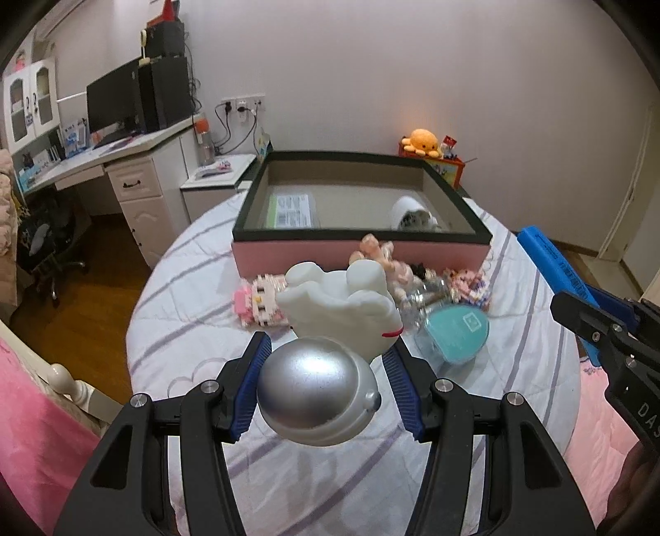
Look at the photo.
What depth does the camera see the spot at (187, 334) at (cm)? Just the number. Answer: 20.2
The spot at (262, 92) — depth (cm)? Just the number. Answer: 105.6
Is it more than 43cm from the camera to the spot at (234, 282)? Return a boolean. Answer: False
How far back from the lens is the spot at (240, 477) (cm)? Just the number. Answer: 12.4
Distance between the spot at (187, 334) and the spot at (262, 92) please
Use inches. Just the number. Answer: 52.0
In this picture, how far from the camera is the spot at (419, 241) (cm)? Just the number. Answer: 23.7
